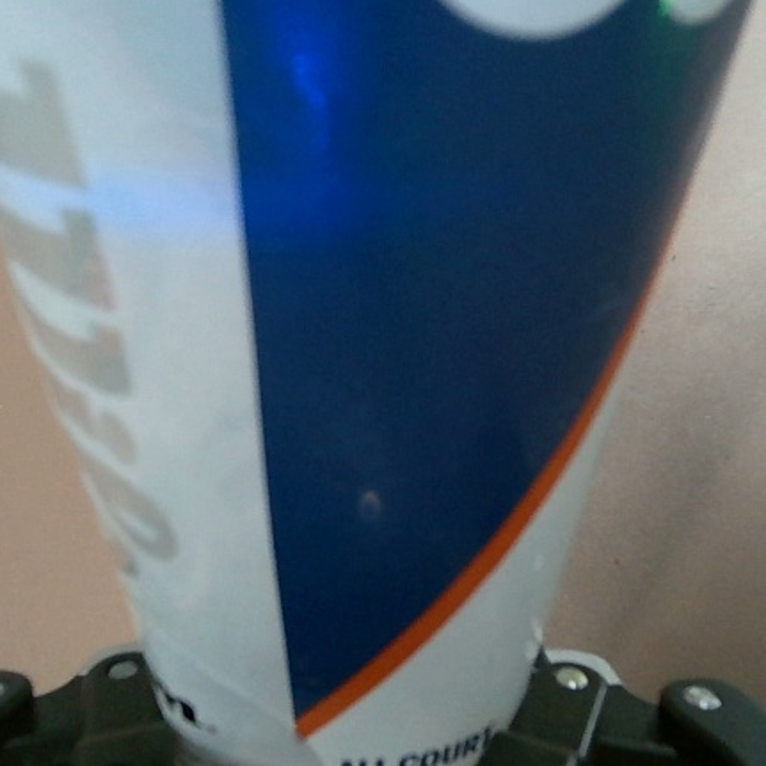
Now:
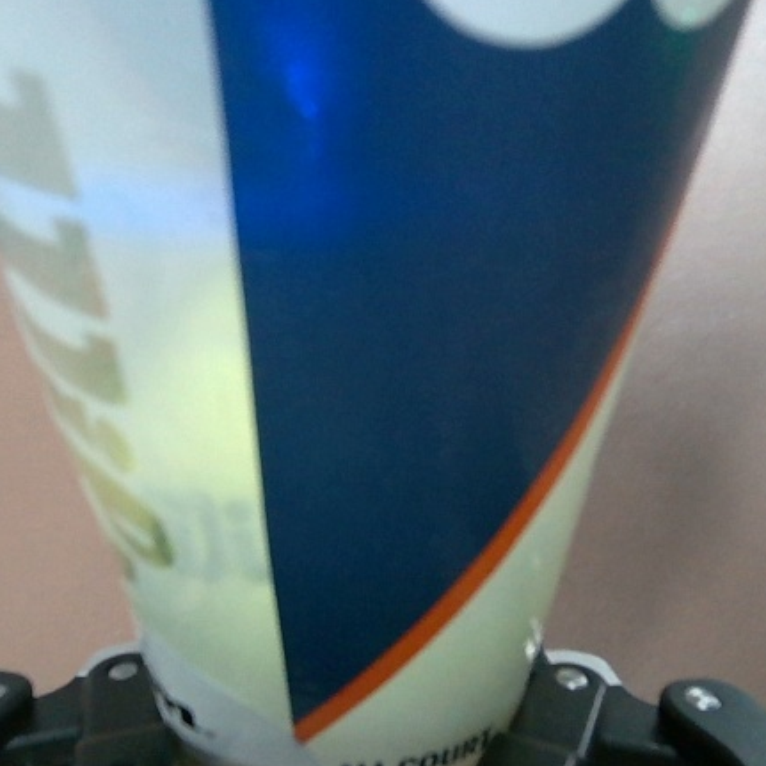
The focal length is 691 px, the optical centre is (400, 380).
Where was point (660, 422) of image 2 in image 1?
[734, 409]
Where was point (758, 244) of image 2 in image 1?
out of view
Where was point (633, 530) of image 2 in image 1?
[697, 521]
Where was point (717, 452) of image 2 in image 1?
out of view
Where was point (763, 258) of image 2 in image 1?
out of view
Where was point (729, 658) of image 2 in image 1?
out of view
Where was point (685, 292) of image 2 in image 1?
out of view
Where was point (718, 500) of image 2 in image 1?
out of view
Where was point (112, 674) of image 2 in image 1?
on the gripper
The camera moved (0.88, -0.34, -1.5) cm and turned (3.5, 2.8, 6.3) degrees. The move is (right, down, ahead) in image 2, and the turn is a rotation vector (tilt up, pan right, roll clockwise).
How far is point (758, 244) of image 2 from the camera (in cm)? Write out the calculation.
Match in image 1: out of view, so can't triangulate
Depth by eye ~ 36.4 cm
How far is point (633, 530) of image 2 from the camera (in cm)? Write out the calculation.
Match in image 1: (697, 521)
Lens distortion: small
Without the rotation = (697, 521) rotated by (-3.5, -2.8, -6.3) degrees = (677, 531)
Shift in x = 677 - 633 = 44 px
Pixels from centre = 677 - 400 = 277 px
Depth = (focal length * move right - pixels from centre * move ahead) / shift = (691 * 0.88 - 277 * (-1.5)) / 44 = (608.08 - (-415.5)) / 44 = 1023.58 / 44 = 23.3 cm
